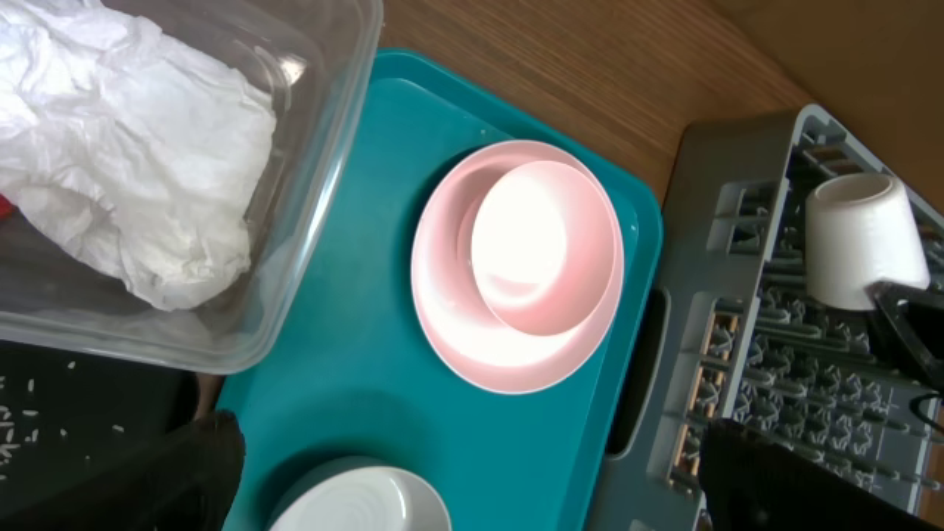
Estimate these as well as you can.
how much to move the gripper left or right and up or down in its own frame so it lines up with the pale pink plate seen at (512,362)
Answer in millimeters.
30 right, then 159 down
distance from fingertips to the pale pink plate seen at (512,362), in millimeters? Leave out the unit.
284
